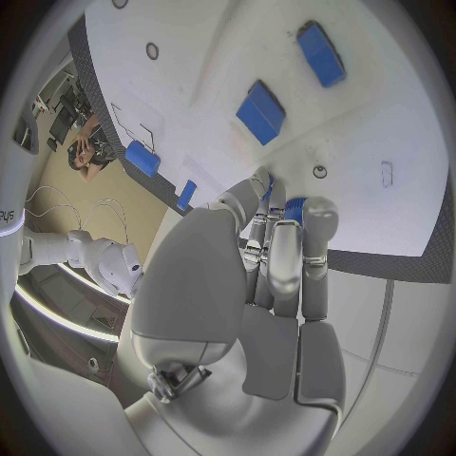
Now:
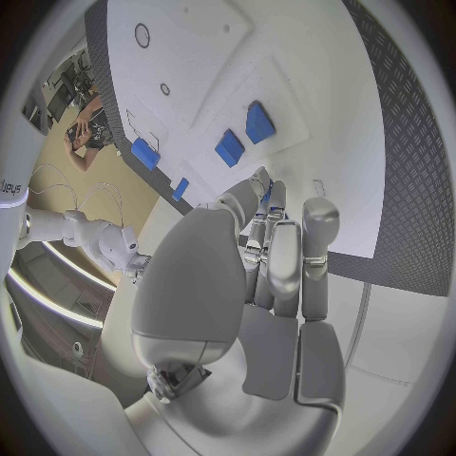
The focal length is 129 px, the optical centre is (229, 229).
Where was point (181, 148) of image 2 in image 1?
[183, 140]
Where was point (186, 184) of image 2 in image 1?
[193, 188]
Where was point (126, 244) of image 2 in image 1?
[128, 266]
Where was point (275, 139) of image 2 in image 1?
[337, 92]
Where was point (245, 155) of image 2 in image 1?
[282, 126]
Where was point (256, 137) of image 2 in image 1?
[318, 76]
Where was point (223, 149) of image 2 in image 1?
[252, 110]
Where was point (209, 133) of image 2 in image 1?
[221, 101]
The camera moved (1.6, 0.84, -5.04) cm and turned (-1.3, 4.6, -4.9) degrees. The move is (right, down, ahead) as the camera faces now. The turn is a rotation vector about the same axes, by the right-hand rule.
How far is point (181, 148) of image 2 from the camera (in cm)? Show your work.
Match in image 1: (183, 140)
Lens distortion: too large to triangulate
Depth by eye ≈ 17.5 cm
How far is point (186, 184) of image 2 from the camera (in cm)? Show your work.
Match in image 1: (193, 188)
Lens distortion: too large to triangulate
Depth by eye ≈ 22.9 cm
